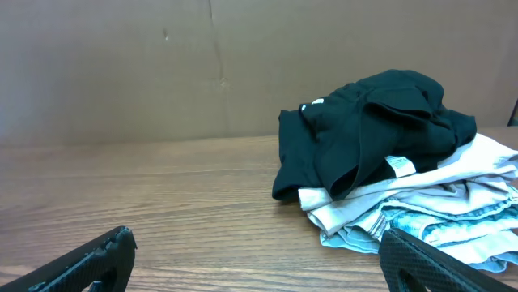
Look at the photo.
gap fingertips the black cloth near (x=384, y=118) (centimetres) ... 25.7
